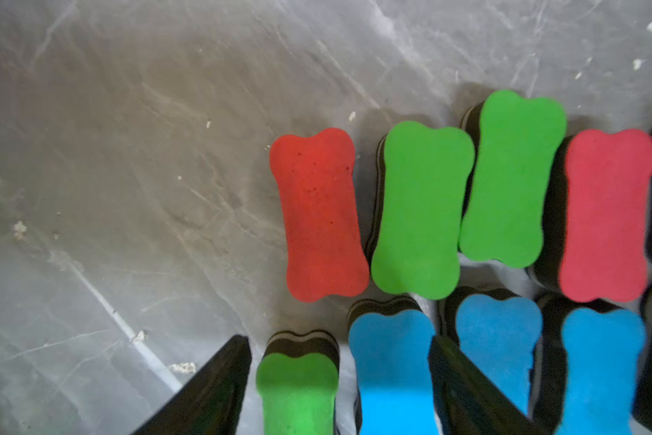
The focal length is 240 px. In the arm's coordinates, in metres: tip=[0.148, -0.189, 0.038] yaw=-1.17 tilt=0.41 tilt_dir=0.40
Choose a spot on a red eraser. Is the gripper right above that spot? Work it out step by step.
Red eraser: at (310, 163)
Spot straight below the gripper: (335, 306)
Gap right in the picture ~ -0.012 m
Gap up in the picture ~ 0.070 m
Picture right, in the arm's axes = (cos(yaw), sin(yaw)) = (cos(-1.17), sin(-1.17)) = (0.390, -0.921)
Picture up, in the arm's axes = (-sin(yaw), cos(yaw)) = (0.921, 0.390)
Move = gap right * picture right + gap up * picture up = -0.012 * (0.390, -0.921) + 0.070 * (0.921, 0.390) = (0.060, 0.038) m
New position = tip + move = (0.148, -0.189) + (0.060, 0.038) = (0.208, -0.151) m
Distance to move = sqrt(0.060**2 + 0.038**2) = 0.071 m
Lined up (within 0.02 m)? 0.071 >= 0.02, so no
